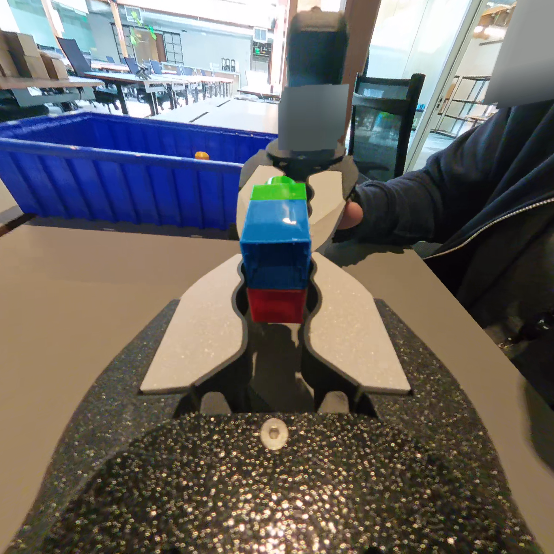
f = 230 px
The green block at (279, 192) appears at a camera distance of 12.7 centimetres.
The grey table at (104, 284) appears at a camera distance of 25.2 centimetres.
The red block at (275, 305) appears at a camera distance of 12.7 centimetres.
The blue block at (275, 236) appears at a camera distance of 10.1 centimetres.
The blue bin at (119, 180) appears at a camera distance of 30.8 centimetres.
The point at (211, 213) appears at a camera distance of 35.0 centimetres.
In this image, the depth of the point at (4, 360) is roughly 18.0 centimetres.
The blue block at (275, 236) and the red block at (275, 305) are 4.3 centimetres apart.
